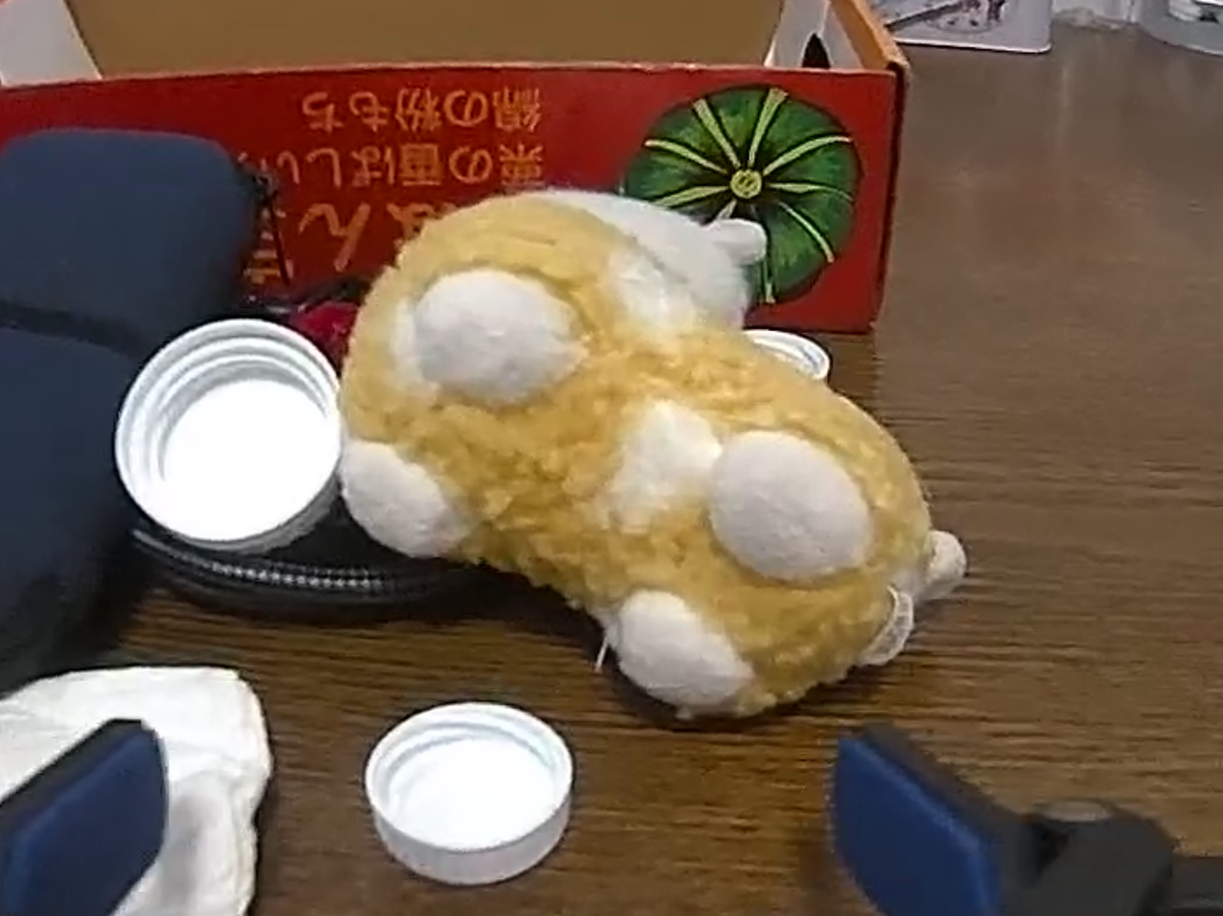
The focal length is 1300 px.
Width-wise, the white bottle cap at pixel (469, 786) comes in at 2.9 cm.
The camera is separated from the orange-and-white plush toy by 19.2 cm.
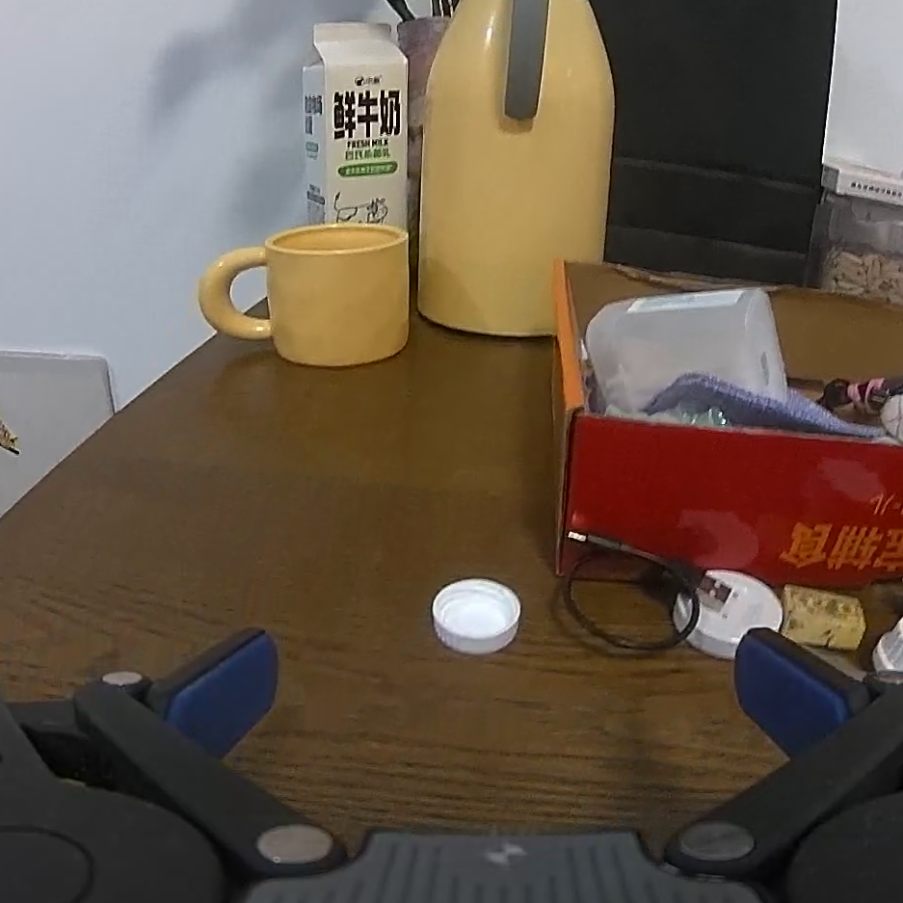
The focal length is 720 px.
The camera is separated from the milk carton by 50.7 cm.
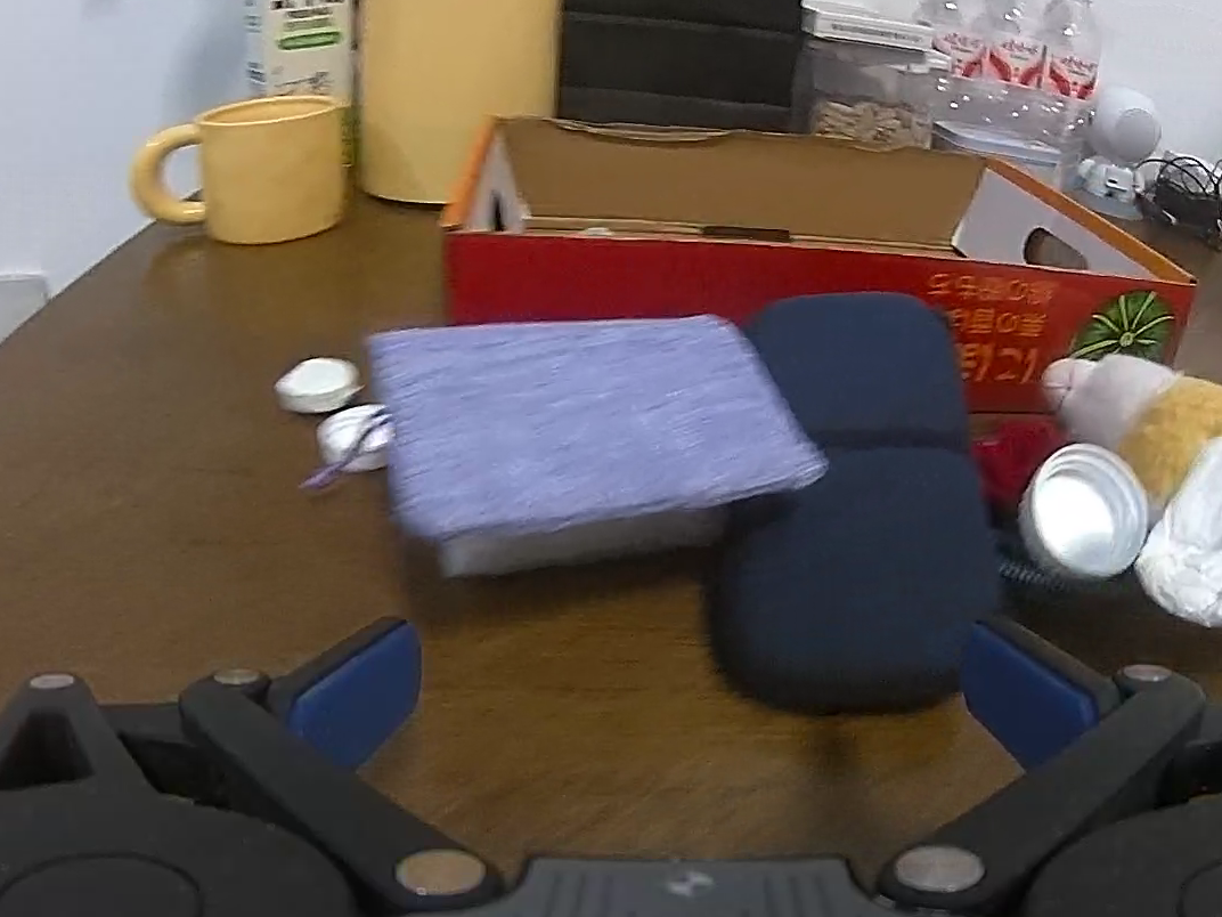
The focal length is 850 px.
The camera is separated from the box at pixel (739, 216) by 52.7 cm.
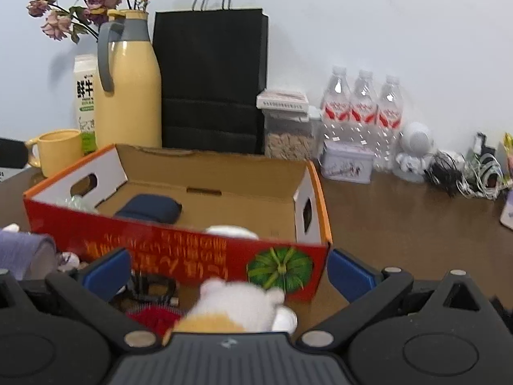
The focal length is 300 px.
The camera is separated from the box at pixel (343, 161) by 56.7 cm.
